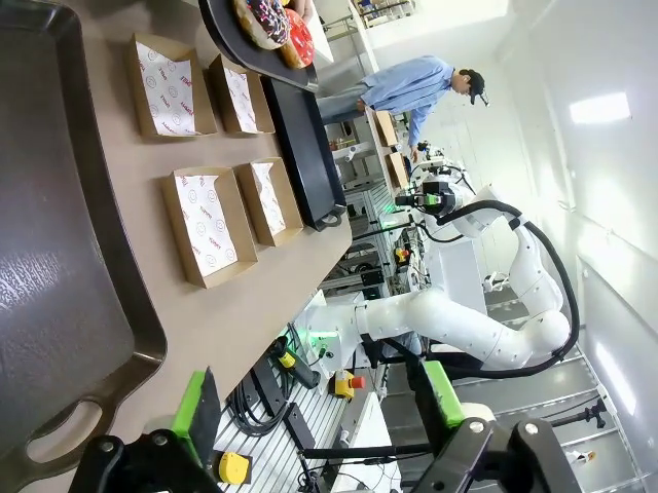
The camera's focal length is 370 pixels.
The camera sees pixel [491, 464] at a depth of 0.08 metres.
The depth of pixel [318, 311] is 1.06 metres.
Of pixel [586, 54] and pixel [592, 214], the one with the larger depth is pixel [592, 214].
Measured point to point, pixel [423, 66] and pixel [491, 464] are 2.56 metres apart.
The distance between the lens and pixel [76, 402] is 0.25 metres.
